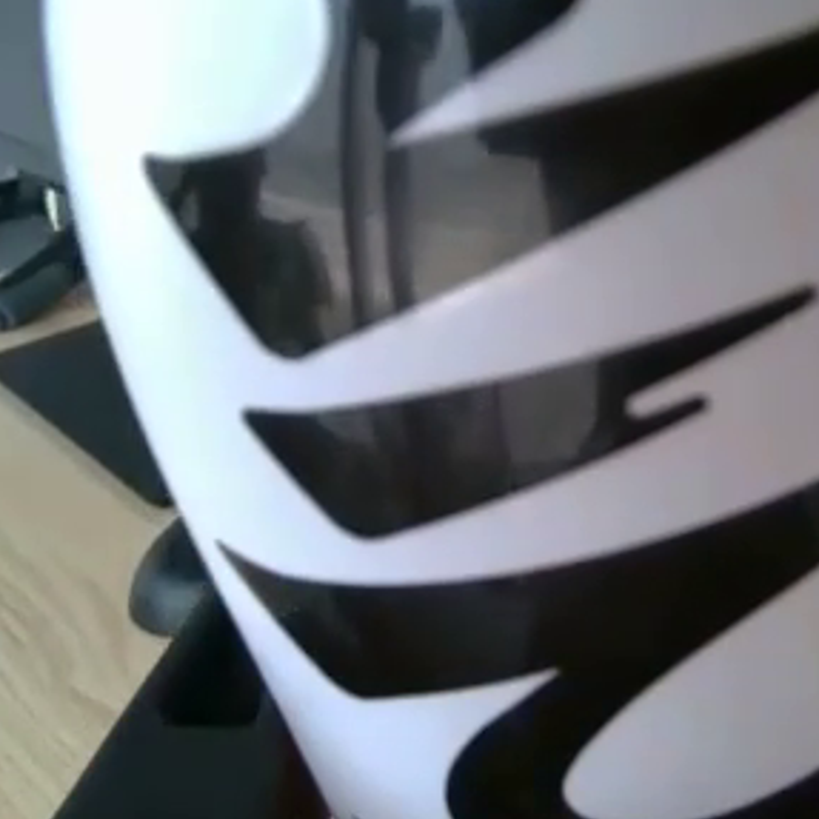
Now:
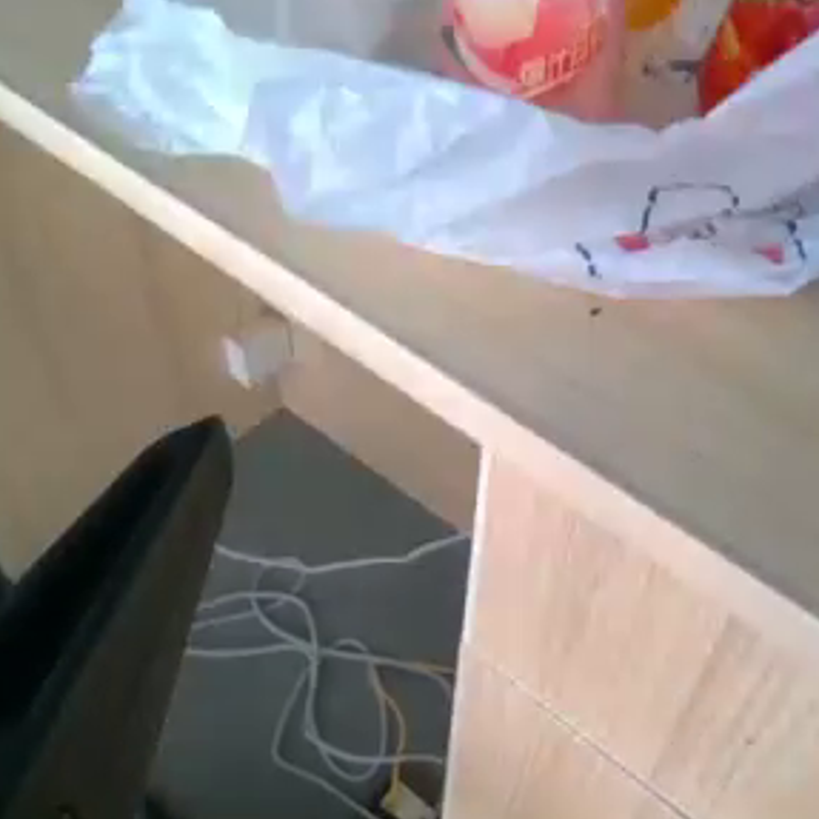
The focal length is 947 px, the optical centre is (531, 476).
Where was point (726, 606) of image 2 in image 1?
out of view
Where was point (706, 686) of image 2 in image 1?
out of view
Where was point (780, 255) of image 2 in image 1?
out of view
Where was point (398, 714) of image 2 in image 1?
out of view
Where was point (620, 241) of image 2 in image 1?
out of view
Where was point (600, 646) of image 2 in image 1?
out of view
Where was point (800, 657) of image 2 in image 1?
out of view
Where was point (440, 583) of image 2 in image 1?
out of view
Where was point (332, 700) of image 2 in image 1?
out of view
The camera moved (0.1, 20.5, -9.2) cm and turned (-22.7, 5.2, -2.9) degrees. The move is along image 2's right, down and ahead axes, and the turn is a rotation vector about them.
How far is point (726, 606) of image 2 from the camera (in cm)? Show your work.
Match in image 1: out of view, so can't triangulate
Estimated depth: about 24.0 cm
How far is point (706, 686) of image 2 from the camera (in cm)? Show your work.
Match in image 1: out of view, so can't triangulate
Estimated depth: about 28.1 cm
